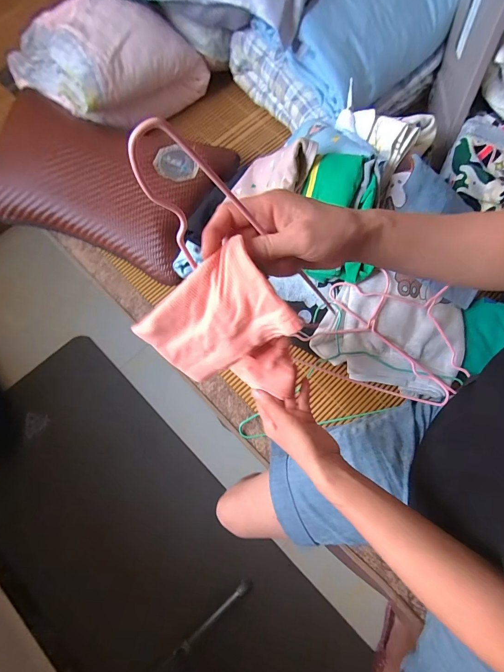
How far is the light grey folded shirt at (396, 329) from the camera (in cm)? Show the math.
Endpoints: (319, 324), (463, 371)
Real span ≈ 25.1 cm
Apparent span = √((463 − 319)² + (371 − 324)²) = 151 px
Focal length ≈ 320 px
Distance from the camera = focal length × real span ÷ apparent span = 320 × 25.1 ÷ 151 = 53.2 cm
